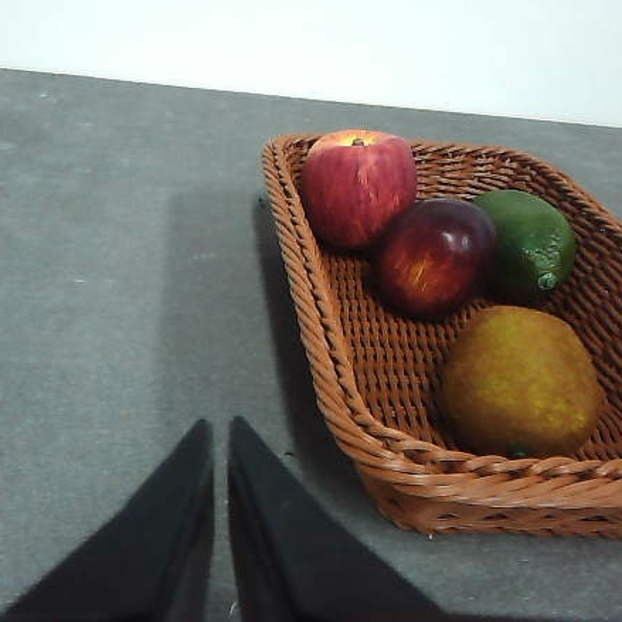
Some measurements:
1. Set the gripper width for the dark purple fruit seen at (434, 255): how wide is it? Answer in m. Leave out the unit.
0.068
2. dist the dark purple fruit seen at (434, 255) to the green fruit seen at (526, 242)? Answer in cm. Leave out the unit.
6.2
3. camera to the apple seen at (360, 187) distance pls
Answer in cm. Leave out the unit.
36.7
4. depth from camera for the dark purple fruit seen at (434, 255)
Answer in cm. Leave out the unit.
32.4
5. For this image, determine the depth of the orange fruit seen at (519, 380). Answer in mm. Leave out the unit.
250
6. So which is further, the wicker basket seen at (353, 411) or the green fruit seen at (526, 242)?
green fruit
